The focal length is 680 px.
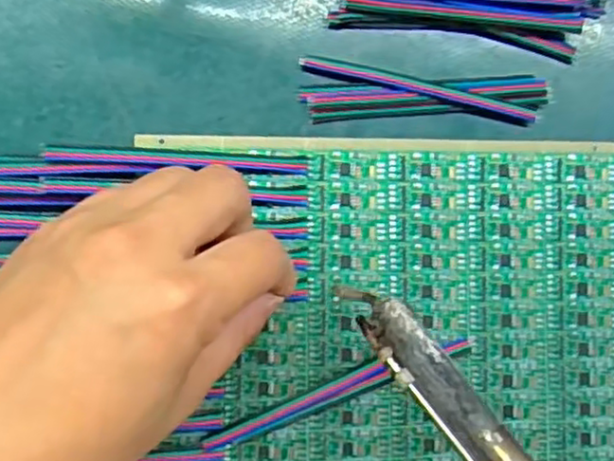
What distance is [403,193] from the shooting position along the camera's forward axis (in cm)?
27.1

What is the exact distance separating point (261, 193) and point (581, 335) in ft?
0.47

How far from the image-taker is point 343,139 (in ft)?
0.88

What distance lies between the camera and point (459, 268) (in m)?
0.27

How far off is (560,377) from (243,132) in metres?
0.16

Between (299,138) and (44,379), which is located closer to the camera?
(44,379)

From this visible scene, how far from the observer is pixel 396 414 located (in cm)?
26.8

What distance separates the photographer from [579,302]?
27.9 cm

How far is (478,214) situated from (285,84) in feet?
0.30

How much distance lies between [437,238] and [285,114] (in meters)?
0.08

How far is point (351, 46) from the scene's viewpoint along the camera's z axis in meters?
0.27

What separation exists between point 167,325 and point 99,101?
0.12m

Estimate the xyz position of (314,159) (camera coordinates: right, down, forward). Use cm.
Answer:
(0.3, -2.8, 26.7)

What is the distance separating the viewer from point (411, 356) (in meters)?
0.22

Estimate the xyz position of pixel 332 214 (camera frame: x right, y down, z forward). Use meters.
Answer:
(0.010, -0.006, 0.267)

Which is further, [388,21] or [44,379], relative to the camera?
[388,21]

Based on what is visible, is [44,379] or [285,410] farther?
[285,410]

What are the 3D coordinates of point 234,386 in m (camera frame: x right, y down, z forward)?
(-0.028, 0.060, 0.260)

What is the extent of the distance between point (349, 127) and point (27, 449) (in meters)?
0.16

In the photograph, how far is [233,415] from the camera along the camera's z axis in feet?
0.85

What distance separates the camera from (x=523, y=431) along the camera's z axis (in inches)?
10.81
